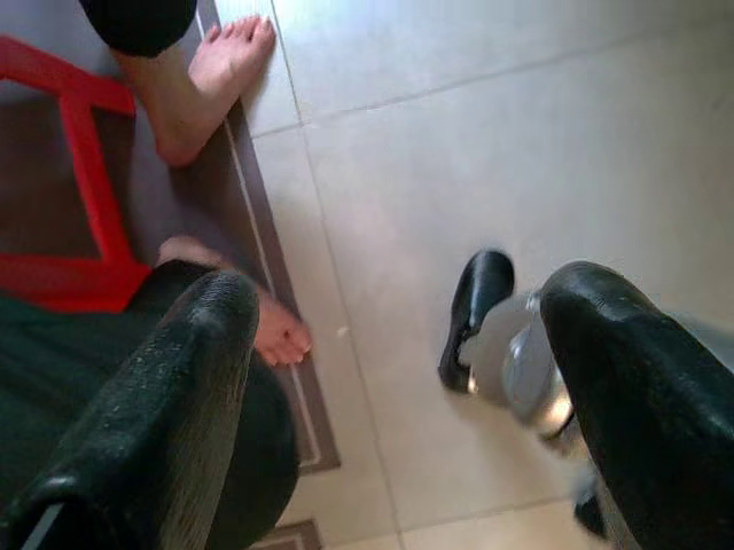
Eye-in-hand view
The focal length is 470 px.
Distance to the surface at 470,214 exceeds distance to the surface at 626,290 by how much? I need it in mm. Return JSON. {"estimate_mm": 546}
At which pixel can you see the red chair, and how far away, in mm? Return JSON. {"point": [82, 173], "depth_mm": 559}
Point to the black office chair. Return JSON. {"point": null}
